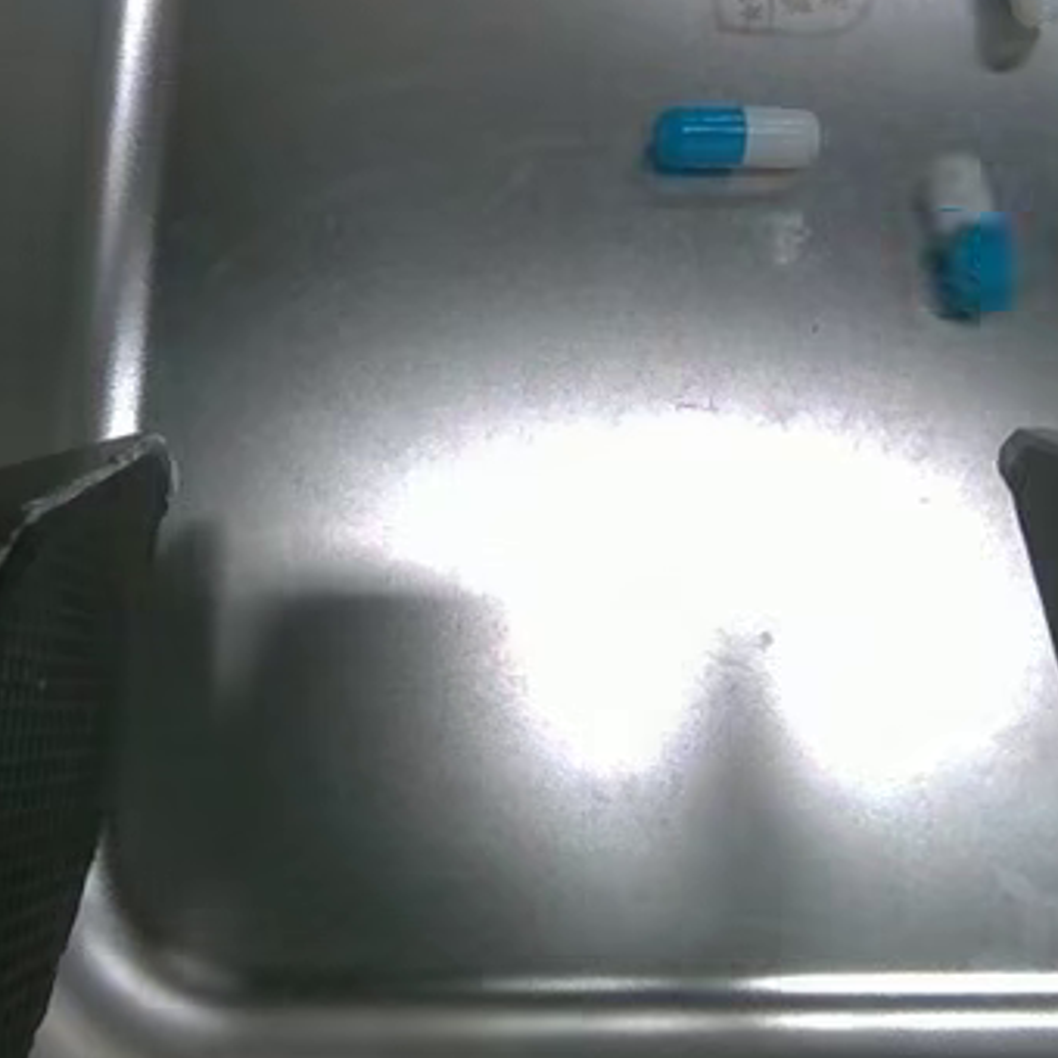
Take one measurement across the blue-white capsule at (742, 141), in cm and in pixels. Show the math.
Real size: about 2.1 cm
Endpoints: (648, 141), (819, 141)
Apparent size = 819 - 648 = 171 px
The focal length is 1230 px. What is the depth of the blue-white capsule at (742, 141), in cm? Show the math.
Distance = focal length * real size / apparent size = 1230 * 2.1 / 171 = 15.1 cm
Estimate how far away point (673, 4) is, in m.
0.16
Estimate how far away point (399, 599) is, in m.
0.14
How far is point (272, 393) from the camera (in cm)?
14.1
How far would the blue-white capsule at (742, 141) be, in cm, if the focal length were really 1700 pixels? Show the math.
Distance = focal length * real size / apparent size = 1700 * 2.1 / 171 = 20.9 cm
